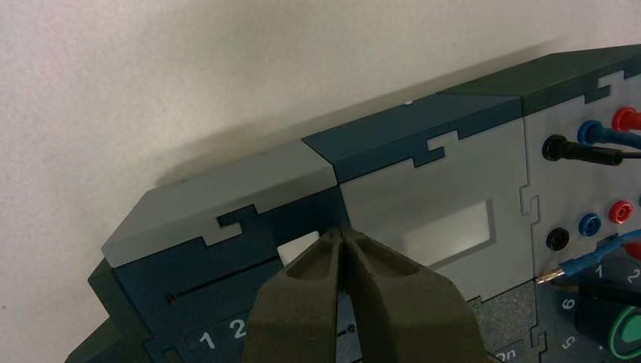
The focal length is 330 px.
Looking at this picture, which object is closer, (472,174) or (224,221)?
(224,221)

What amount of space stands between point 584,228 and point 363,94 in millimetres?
156

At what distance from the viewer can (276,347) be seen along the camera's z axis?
6.9cm

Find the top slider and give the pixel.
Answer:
(297, 248)

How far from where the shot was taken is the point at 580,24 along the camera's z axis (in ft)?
0.827

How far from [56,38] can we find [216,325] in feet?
0.571

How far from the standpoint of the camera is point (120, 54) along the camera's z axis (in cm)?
18.4

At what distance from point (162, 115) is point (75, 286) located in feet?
0.420

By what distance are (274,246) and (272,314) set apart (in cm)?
7.4

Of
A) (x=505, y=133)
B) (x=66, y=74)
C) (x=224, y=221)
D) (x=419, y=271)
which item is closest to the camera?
(x=419, y=271)

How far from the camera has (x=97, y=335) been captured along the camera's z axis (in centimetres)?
15.5

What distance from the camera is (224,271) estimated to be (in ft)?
0.467

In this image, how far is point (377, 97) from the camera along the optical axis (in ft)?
0.748

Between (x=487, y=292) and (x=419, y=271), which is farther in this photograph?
(x=487, y=292)

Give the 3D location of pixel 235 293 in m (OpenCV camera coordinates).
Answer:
(-0.038, 0.050, 0.147)

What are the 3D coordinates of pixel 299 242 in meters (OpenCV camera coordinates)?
(-0.009, 0.027, 0.146)

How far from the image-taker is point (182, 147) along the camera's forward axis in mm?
206

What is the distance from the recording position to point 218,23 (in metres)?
0.192
